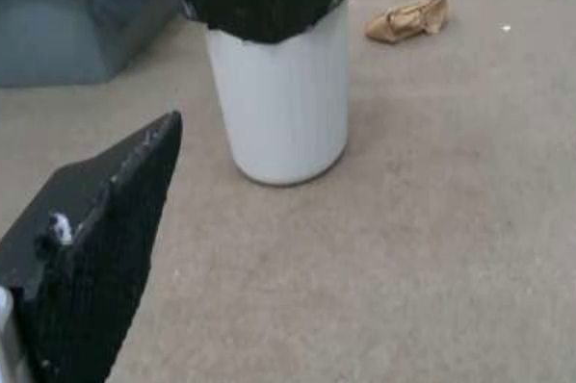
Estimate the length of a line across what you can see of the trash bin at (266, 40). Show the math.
True span ≈ 20.0 cm
Edge pixels: (206, 37), (347, 44)
Apparent span = √((347 - 206)² + (44 - 37)²) = 141 px
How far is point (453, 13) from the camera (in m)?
1.133
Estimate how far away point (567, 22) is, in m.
1.039
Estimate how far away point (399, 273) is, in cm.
56.3
